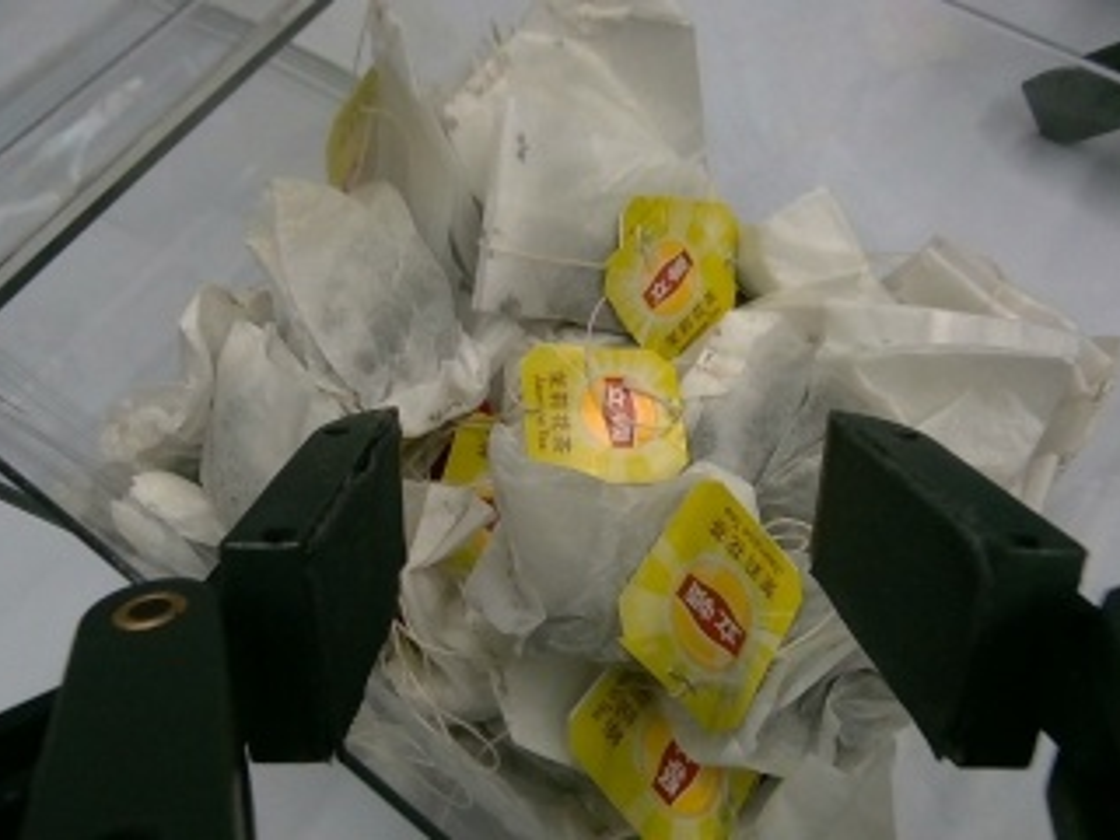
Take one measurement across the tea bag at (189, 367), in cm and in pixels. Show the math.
Real size ≈ 4.1 cm
Opposite edges: (141, 467), (227, 291)
Size in pixels = √((227 − 141)² + (467 − 291)²) = 196 px
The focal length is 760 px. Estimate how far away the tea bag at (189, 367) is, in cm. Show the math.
Depth = focal length × real size / size in pixels = 760 × 4.1 / 196 = 15.9 cm
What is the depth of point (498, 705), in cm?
12.8
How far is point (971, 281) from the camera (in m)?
0.140
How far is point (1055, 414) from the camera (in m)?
0.132
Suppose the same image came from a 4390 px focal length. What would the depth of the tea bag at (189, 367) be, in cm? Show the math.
Depth = focal length × real size / size in pixels = 4390 × 4.1 / 196 = 91.8 cm
